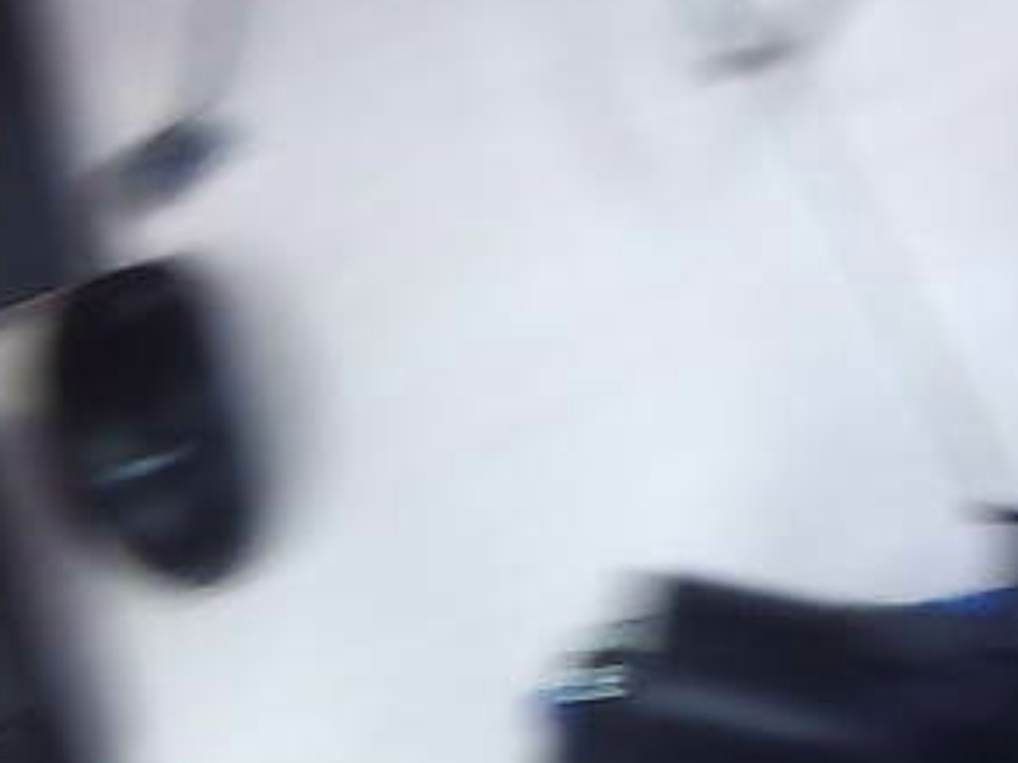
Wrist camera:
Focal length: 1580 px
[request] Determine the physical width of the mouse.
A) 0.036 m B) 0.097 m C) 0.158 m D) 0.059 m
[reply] D)
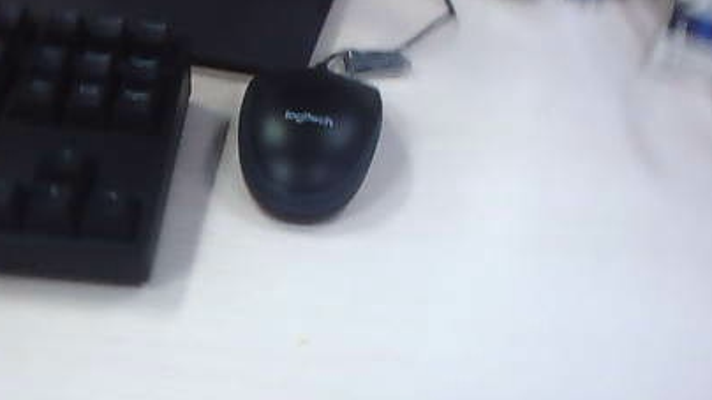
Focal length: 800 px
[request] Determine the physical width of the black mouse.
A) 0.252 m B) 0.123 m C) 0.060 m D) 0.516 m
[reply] C)
